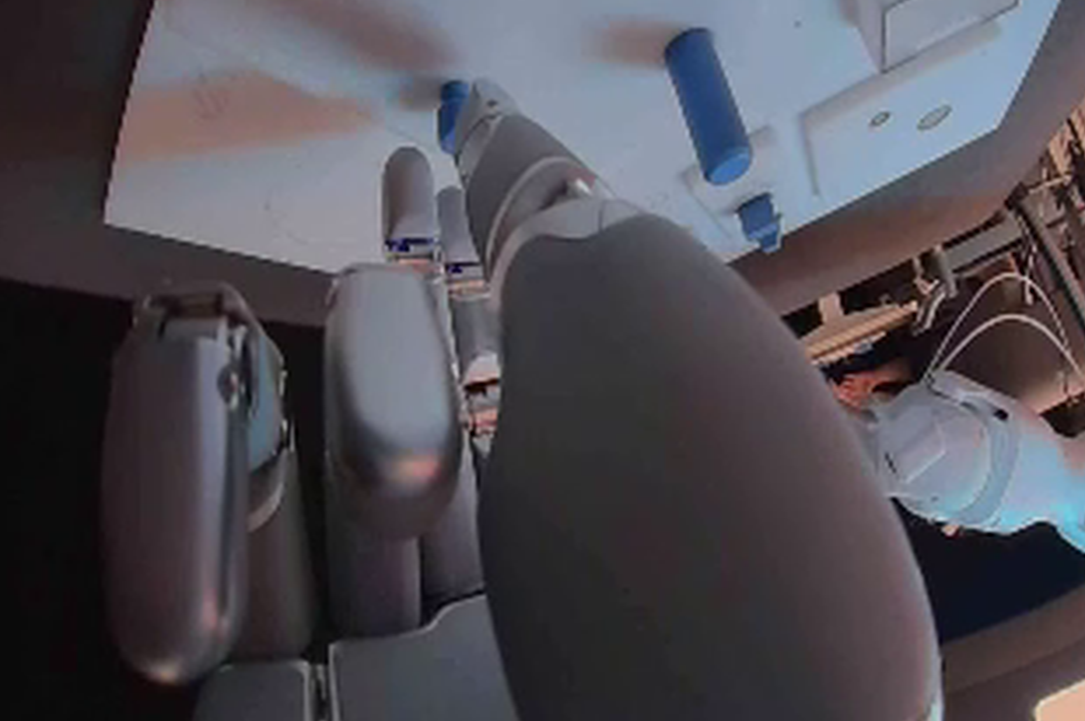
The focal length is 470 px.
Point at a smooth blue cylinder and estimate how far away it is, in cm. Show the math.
Location: (694, 64)
Opposite edges: (685, 34), (733, 180)
Span in pixels = √((733 - 685)² + (180 - 34)²) = 154 px
Physical span ≈ 4.0 cm
Depth = focal length · physical span / span in pixels = 470 · 4.0 / 154 = 12.2 cm
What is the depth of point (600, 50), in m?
0.15
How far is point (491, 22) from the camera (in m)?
0.13
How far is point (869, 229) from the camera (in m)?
0.41
